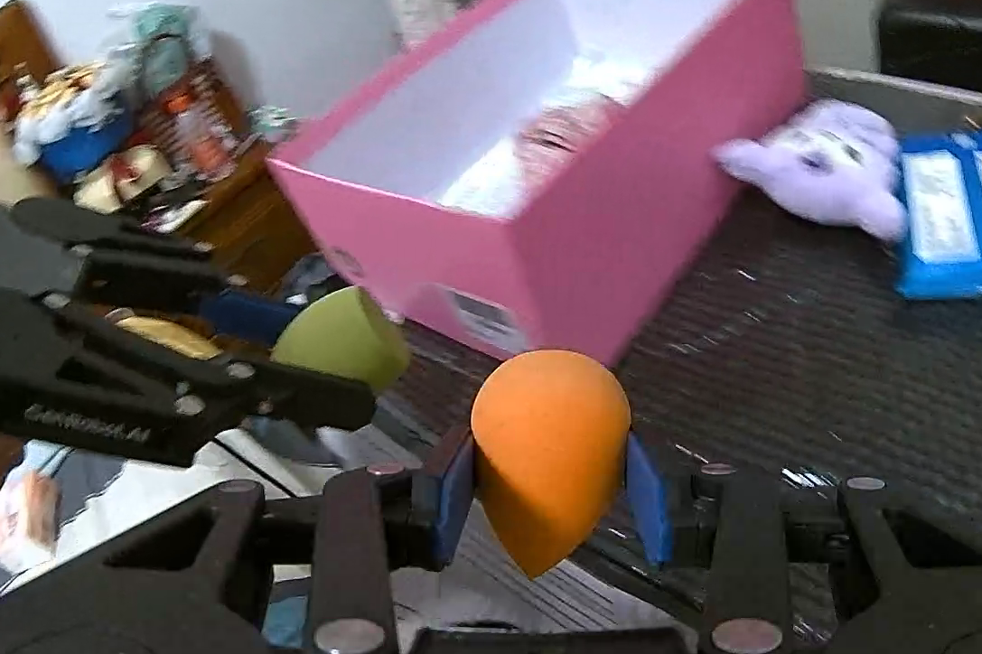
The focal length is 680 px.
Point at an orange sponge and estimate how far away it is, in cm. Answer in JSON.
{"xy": [547, 451], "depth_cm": 12.3}
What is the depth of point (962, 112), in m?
0.379
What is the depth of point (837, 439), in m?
0.258
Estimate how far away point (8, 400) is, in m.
0.131
